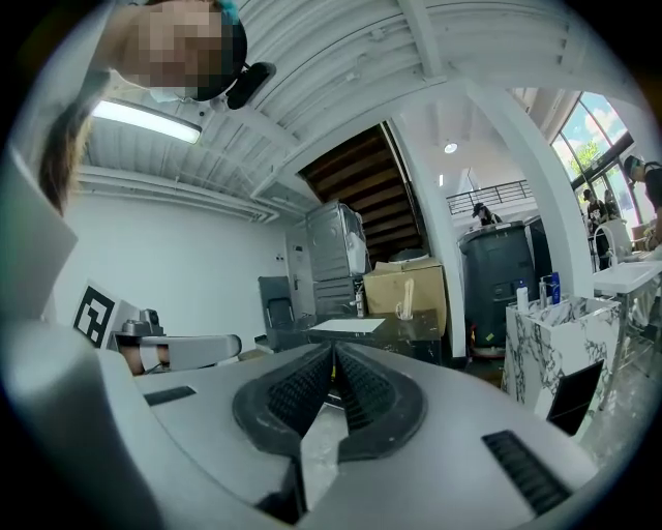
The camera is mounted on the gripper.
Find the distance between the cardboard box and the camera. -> 86 cm
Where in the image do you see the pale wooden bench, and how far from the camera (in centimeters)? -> No pale wooden bench visible
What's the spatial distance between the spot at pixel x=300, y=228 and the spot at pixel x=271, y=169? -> 174 cm
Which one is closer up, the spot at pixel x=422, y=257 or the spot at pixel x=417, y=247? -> The spot at pixel x=422, y=257
